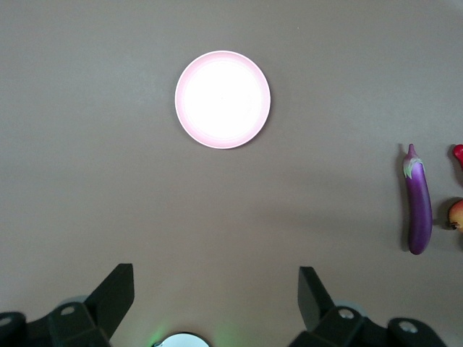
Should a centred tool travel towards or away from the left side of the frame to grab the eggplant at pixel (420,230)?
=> away from
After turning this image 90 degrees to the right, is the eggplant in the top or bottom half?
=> bottom
